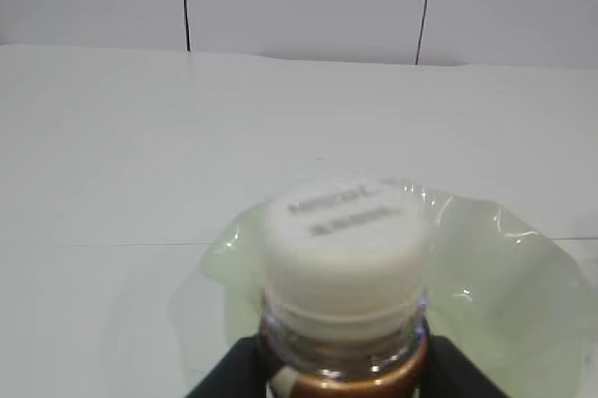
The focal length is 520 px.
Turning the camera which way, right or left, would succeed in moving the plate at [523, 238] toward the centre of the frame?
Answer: Right.
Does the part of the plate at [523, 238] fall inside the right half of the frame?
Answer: Yes.
